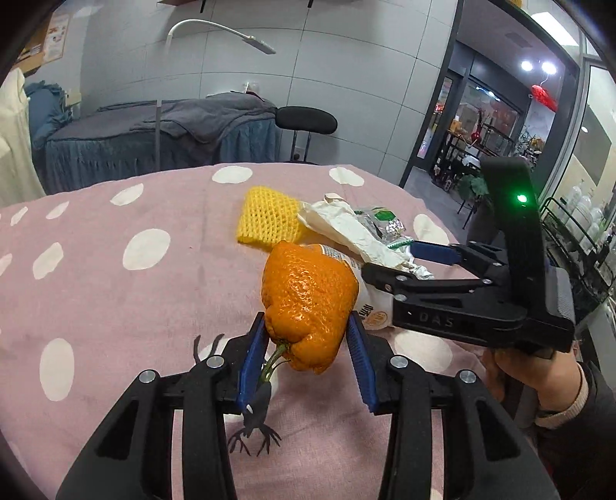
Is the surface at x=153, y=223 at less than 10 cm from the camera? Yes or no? No
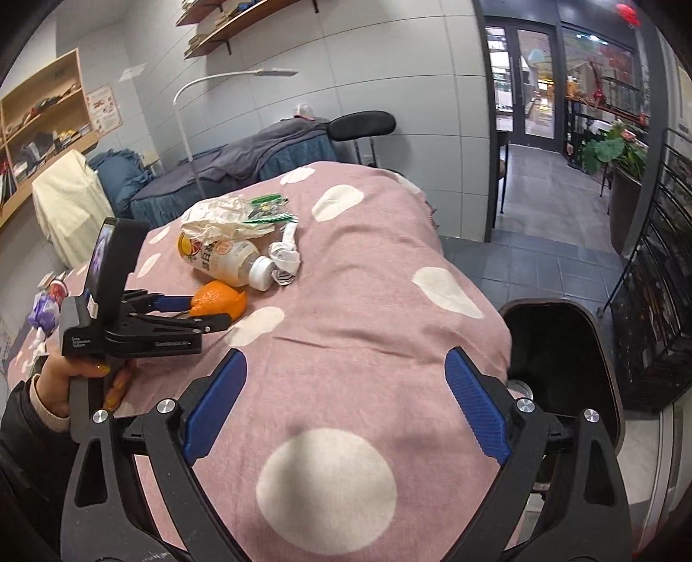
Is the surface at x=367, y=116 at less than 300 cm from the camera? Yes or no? Yes
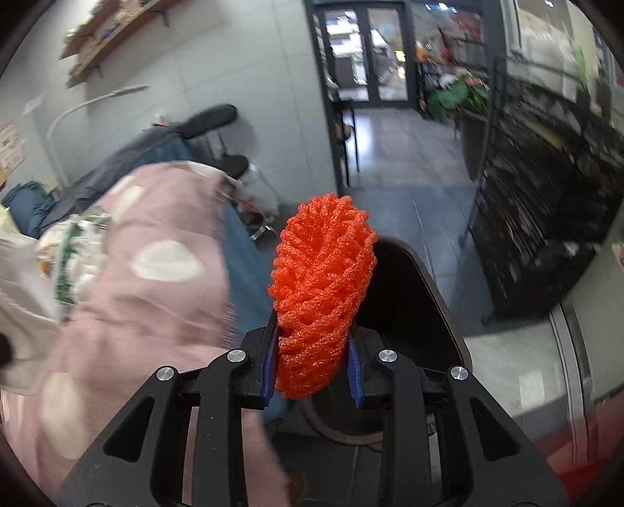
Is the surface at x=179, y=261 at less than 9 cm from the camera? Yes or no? No
